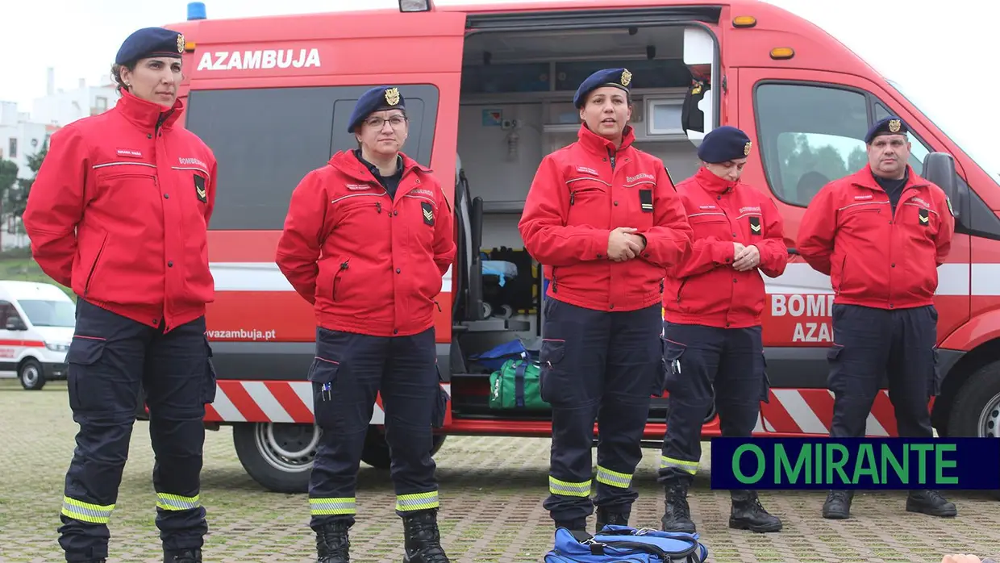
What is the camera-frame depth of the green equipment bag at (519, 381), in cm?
668.8
